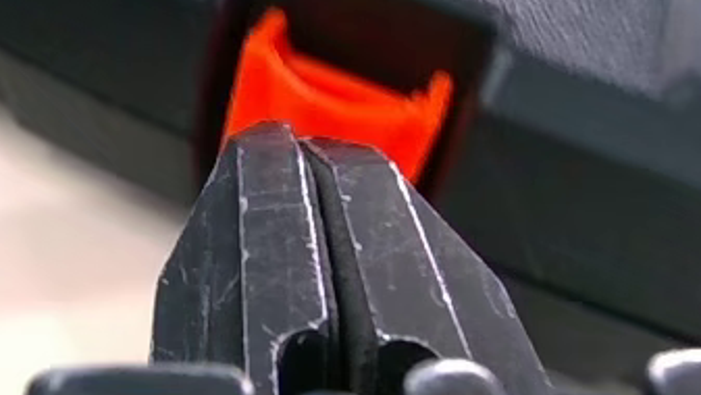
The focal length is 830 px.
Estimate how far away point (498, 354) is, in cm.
6.1
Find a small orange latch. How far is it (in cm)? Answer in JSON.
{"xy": [283, 84], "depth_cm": 11.7}
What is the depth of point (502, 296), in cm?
6.6
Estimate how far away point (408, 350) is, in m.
0.061
